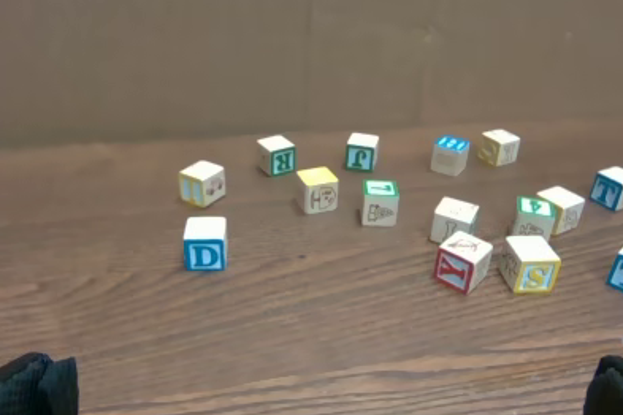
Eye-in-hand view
Q1. Width of the pale block located at x=463, y=251 please. Round it. Say it as you would aloud.
A1. Four centimetres.

Q2. For this image, determine the depth of the pale block located at x=463, y=251. Round it. Say it as you would aloud.
A2. Thirty-seven centimetres.

